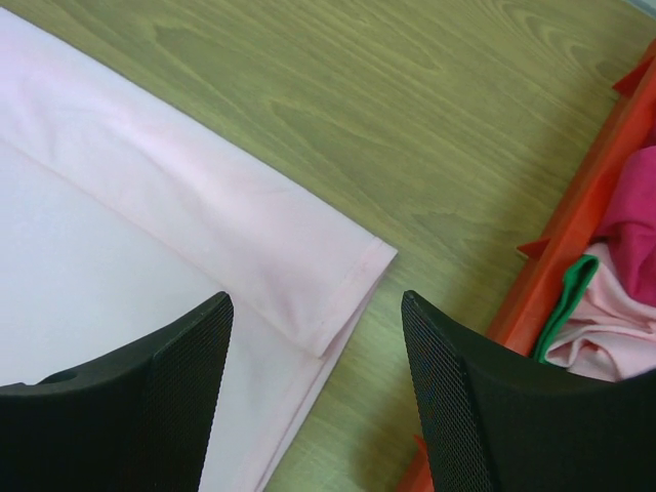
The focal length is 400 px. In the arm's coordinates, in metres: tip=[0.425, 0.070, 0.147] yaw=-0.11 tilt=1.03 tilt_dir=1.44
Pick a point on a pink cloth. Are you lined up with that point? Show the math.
Pink cloth: pixel (135, 214)
Going straight down, the gripper lands at: (316, 307)
Offset right in the image ≈ -0.127 m
Offset up in the image ≈ 0.064 m
Image right, in the arm's axes = (cos(yaw), sin(yaw)) = (cos(-0.11), sin(-0.11)) = (0.994, -0.110)
Image up, in the arm's axes = (-sin(yaw), cos(yaw)) = (0.110, 0.994)
Move = offset right × image right + offset up × image up = -0.127 × (0.994, -0.110) + 0.064 × (0.110, 0.994) = (-0.119, 0.078) m
New position = tip + move = (0.425, 0.070) + (-0.119, 0.078) = (0.306, 0.148) m
Distance to move = √((-0.119)² + 0.078²) = 0.142 m
Lined up (within 0.02 m)? 0.142 ≥ 0.02, so no
